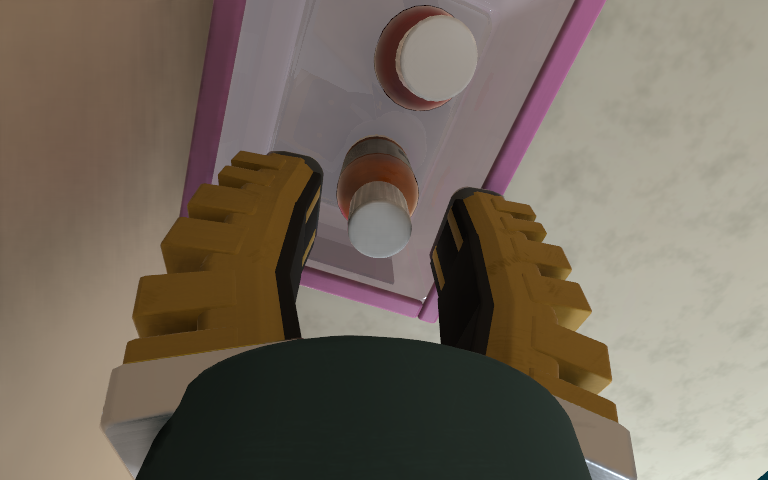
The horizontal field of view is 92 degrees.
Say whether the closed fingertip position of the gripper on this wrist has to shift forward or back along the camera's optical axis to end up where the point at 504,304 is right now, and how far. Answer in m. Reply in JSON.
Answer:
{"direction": "back", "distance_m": 0.037}

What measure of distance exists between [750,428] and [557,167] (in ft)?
0.95

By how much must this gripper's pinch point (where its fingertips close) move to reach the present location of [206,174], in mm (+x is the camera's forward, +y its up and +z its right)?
(14, 20, -62)

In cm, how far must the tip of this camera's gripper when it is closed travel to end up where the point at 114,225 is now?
8.5

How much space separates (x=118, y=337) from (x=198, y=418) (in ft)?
0.45

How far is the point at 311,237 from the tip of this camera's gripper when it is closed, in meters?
0.02

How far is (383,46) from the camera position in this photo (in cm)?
12.0

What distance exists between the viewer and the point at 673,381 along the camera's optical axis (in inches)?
10.64

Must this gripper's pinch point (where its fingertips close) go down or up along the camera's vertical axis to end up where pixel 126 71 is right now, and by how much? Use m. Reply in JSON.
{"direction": "up", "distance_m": 0.043}

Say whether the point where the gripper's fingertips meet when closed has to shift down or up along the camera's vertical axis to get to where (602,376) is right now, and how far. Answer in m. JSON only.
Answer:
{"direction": "down", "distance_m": 0.029}

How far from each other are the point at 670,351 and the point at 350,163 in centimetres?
26.3

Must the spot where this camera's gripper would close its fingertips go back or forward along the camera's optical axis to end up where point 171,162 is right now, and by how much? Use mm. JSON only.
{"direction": "forward", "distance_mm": 27}

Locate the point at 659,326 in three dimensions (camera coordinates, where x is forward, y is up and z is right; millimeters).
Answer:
(248, -57, 183)

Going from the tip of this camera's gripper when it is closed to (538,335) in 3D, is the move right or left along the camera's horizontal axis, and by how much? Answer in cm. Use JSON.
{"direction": "right", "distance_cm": 3.2}

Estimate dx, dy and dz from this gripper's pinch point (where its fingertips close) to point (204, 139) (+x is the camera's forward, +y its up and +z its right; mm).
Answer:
(9, 31, -60)

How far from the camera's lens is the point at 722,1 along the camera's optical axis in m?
0.17

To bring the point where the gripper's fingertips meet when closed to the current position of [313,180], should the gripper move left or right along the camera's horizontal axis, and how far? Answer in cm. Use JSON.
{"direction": "left", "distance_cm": 1.9}

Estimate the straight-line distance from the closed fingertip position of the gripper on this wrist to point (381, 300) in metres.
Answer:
0.05

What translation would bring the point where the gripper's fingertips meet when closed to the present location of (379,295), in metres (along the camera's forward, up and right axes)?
(0.038, -0.026, -0.001)

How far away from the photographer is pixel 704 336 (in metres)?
0.25
